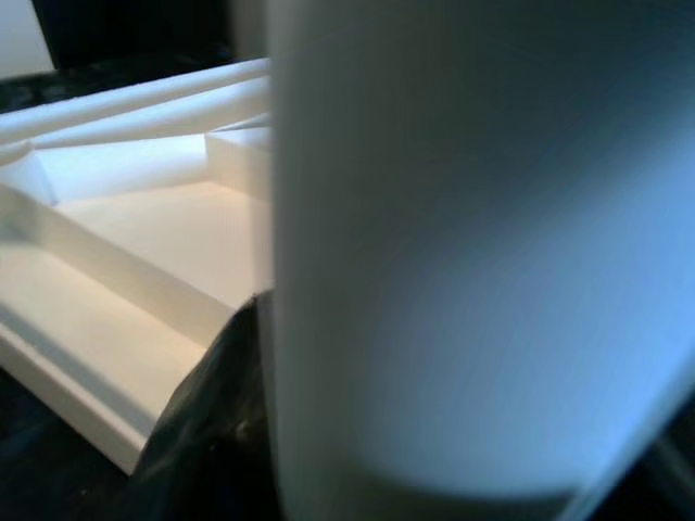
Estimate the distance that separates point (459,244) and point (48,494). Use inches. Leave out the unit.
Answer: 5.3
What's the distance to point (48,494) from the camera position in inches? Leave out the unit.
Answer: 4.6
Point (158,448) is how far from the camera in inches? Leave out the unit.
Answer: 2.4
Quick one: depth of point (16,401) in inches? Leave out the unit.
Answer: 5.4
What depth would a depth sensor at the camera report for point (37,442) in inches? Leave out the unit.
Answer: 5.1
